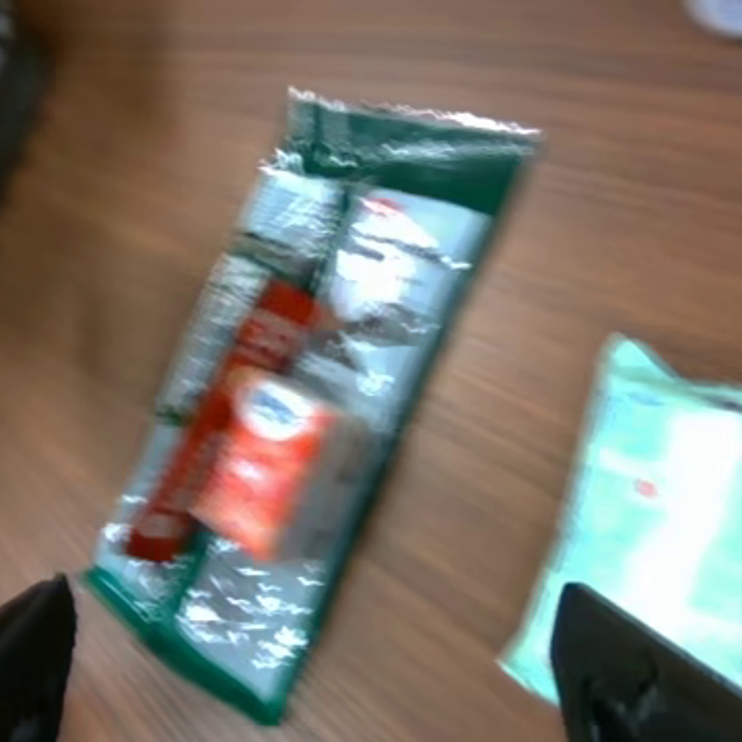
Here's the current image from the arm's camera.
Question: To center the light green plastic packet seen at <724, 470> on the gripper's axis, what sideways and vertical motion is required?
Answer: Right by 12.4 centimeters, down by 4.0 centimeters.

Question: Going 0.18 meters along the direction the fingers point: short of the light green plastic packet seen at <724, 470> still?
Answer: No.

